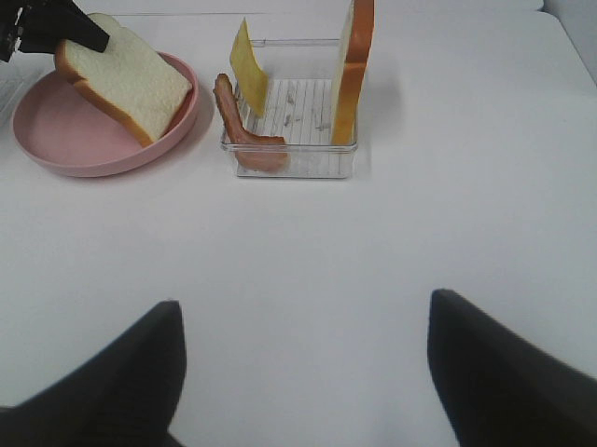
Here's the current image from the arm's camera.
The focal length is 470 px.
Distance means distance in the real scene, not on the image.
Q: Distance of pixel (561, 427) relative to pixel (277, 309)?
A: Around 12.9 inches
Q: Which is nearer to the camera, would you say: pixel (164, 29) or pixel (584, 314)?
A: Pixel (584, 314)
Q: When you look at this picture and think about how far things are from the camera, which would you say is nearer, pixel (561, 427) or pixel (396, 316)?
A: Pixel (561, 427)
